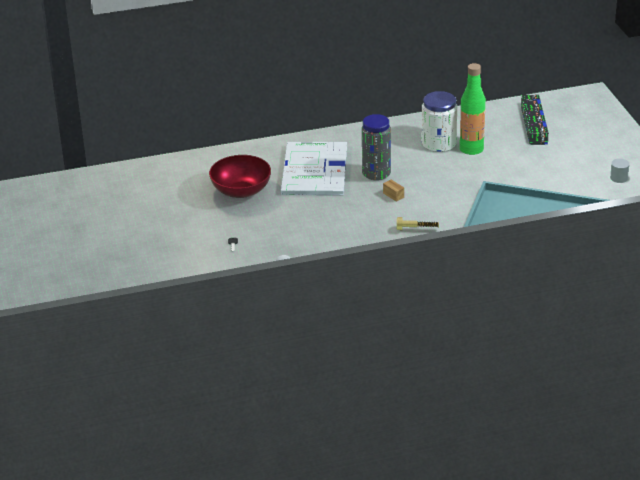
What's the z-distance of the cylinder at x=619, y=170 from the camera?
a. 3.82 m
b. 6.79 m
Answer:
a
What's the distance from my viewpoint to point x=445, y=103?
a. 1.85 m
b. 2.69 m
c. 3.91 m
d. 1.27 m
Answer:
c
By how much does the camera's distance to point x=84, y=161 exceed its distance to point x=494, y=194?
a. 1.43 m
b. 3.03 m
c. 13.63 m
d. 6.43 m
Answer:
a
